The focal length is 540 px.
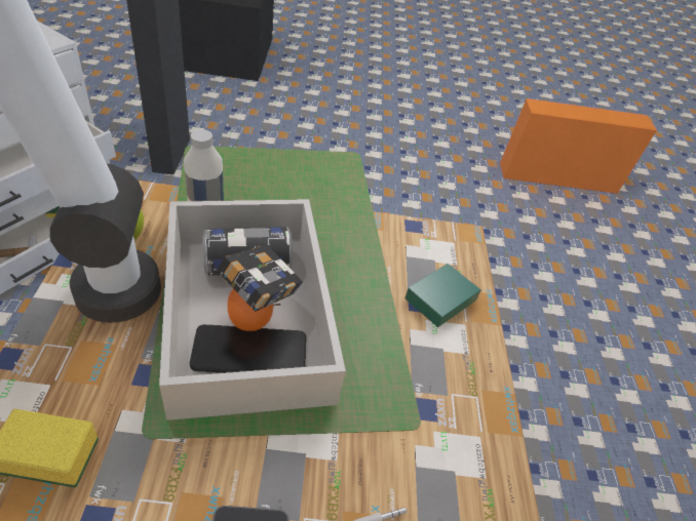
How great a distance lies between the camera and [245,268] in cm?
65.0

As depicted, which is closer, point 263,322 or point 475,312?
point 263,322

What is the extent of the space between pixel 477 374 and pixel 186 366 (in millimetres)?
376

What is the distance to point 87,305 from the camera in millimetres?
671

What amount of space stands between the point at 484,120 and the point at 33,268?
2110mm

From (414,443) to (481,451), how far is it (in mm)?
81

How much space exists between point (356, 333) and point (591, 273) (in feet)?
5.179

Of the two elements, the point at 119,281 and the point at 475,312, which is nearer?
the point at 119,281

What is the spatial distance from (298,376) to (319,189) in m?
0.435

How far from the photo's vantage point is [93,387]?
0.628 meters

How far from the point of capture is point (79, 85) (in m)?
1.655

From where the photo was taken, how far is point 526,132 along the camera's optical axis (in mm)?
2234

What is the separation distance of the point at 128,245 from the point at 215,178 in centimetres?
22.0

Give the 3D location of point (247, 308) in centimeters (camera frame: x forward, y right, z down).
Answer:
(66.3, -12.4, 5.9)

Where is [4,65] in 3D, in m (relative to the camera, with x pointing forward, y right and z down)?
(0.466, -0.302, -0.172)

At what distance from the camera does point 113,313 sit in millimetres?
678

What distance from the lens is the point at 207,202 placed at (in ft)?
2.529

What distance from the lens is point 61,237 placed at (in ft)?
1.945

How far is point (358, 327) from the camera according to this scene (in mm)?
745

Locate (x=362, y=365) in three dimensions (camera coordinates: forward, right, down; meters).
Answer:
(0.702, 0.019, 0.137)
